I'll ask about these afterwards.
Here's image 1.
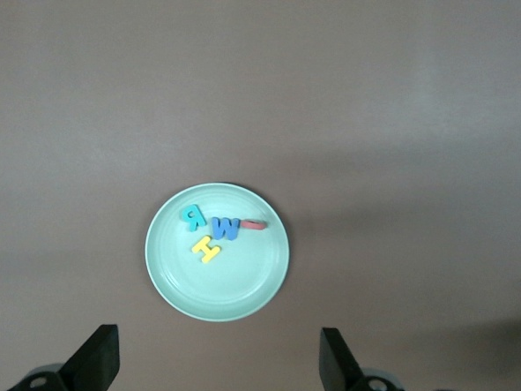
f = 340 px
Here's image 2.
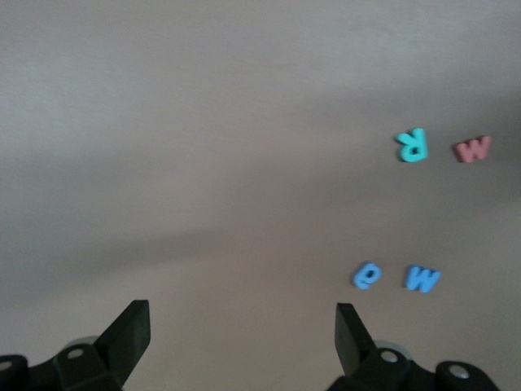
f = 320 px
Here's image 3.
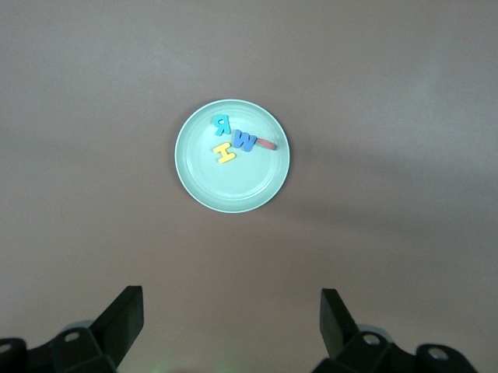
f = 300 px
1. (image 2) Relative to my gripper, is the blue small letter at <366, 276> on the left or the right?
Right.
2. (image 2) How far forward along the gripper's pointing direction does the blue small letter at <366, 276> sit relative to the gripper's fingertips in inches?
~8.4 in.
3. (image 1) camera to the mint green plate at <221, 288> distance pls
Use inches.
~19.8 in.
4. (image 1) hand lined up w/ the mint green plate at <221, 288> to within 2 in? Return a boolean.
False
